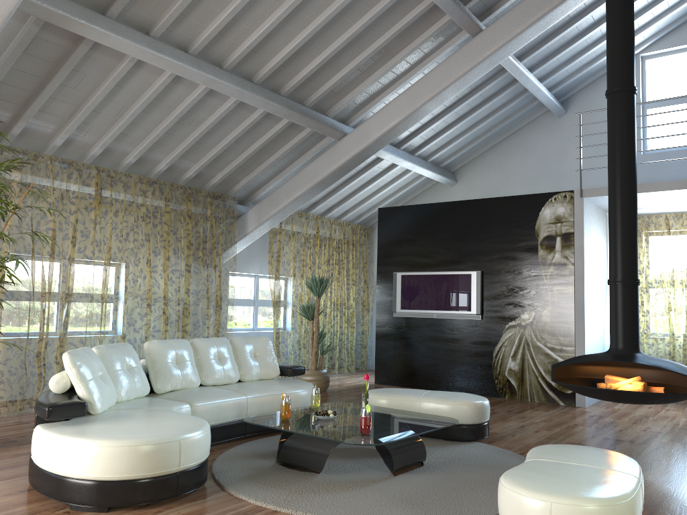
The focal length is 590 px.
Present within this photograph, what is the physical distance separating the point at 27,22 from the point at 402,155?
16.9 feet

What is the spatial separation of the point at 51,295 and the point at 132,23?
6990 mm

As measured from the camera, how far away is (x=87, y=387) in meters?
3.76

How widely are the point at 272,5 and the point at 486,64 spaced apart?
8.05 ft

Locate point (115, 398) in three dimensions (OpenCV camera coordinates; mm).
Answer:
(-1569, 970, 4087)

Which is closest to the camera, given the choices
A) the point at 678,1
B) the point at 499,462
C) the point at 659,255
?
the point at 499,462

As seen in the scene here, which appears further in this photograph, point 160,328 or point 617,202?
point 160,328

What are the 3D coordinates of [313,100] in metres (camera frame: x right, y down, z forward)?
(-0.34, -1.82, 6.86)

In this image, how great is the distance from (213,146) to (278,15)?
208 cm

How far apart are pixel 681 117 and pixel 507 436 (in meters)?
5.66

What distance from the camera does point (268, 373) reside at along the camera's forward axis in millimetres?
5687

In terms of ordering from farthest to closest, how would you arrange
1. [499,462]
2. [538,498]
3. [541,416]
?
[541,416]
[499,462]
[538,498]

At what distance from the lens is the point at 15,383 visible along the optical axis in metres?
9.76

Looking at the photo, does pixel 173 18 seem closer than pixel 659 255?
Yes

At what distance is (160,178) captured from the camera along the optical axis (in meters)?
7.34

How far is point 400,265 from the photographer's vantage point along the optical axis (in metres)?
8.62

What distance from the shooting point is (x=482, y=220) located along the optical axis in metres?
7.94

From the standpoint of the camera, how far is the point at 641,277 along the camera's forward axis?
12.7 m

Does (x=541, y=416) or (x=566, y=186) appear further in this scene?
(x=566, y=186)

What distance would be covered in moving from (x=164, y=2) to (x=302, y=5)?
1.28 metres

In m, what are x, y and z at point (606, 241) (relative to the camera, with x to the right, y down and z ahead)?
(3.60, -0.22, 8.13)

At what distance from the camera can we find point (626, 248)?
4.89 metres

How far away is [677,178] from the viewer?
8.11 meters
